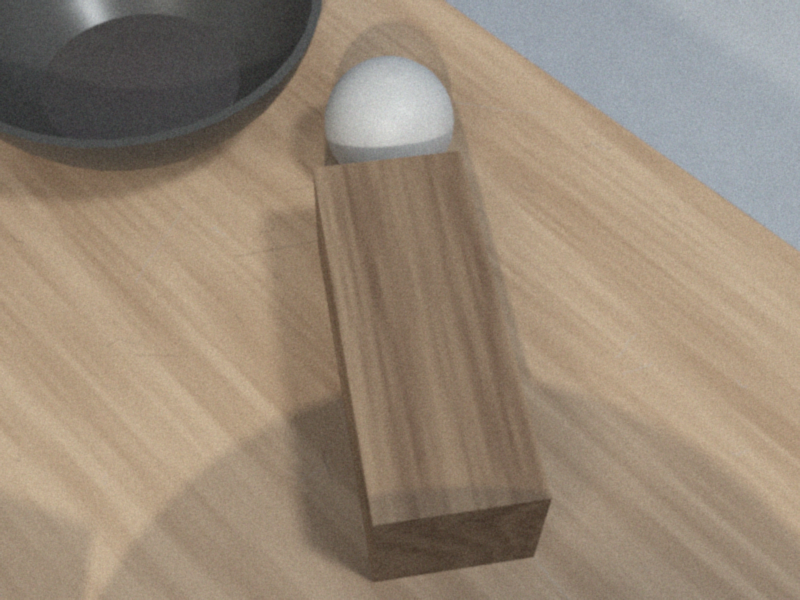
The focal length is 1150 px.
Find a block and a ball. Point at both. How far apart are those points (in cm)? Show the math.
Block: at (426, 369), depth ≈ 28.6 cm
Ball: at (388, 112), depth ≈ 33.5 cm
Gap in the image plane ≈ 7.2 cm
Depth gap = 33.5 - 28.6 = 4.9 cm
Total distance = √(gap in the image plane² + depth gap²) = √(7.2² + 4.9²) = 8.7 cm
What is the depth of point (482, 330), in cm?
29.3
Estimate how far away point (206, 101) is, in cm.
38.0
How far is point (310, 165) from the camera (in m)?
0.37
